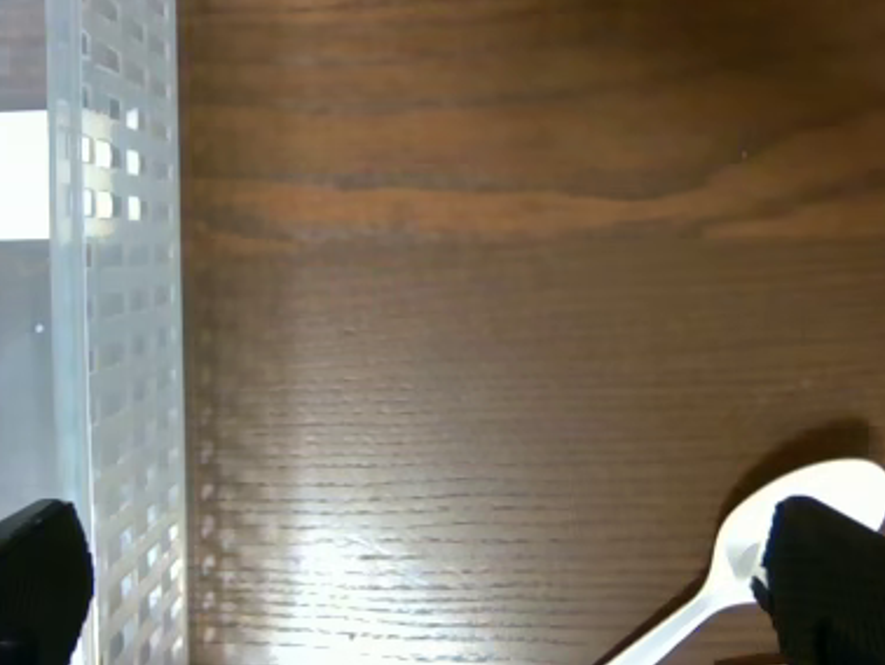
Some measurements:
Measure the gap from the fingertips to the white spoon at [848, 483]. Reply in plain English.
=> The gap from the gripper tips to the white spoon at [848, 483] is around 203 mm.
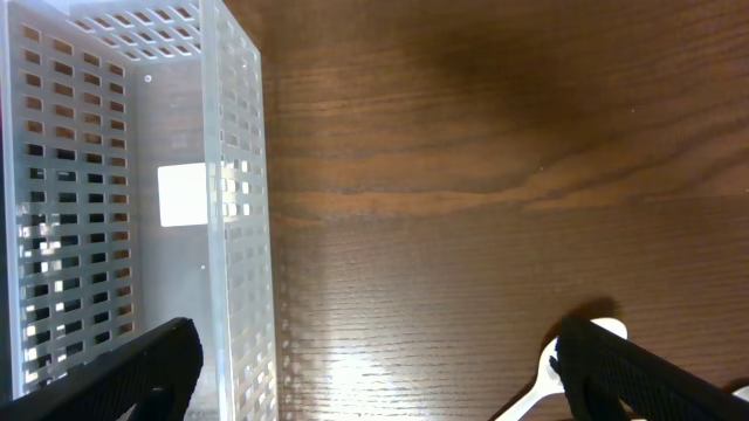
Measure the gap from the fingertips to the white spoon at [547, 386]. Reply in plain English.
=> The gap from the gripper tips to the white spoon at [547, 386] is around 212 mm.
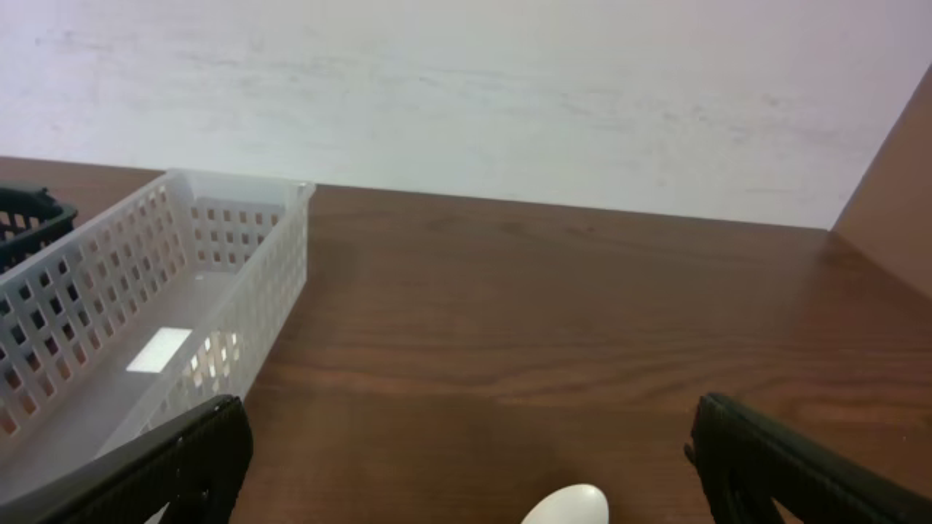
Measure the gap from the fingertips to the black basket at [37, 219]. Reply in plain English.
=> The gap from the gripper tips to the black basket at [37, 219] is around 376 mm.
